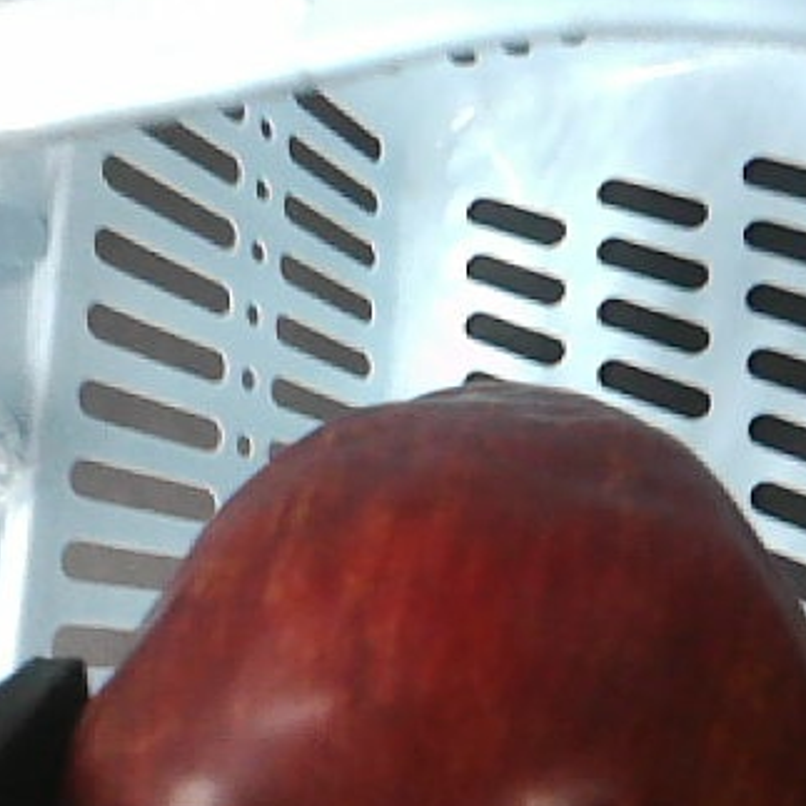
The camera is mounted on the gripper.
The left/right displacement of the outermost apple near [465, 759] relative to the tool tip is 0.1cm to the left.
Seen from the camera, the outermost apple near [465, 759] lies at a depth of 8.9cm.
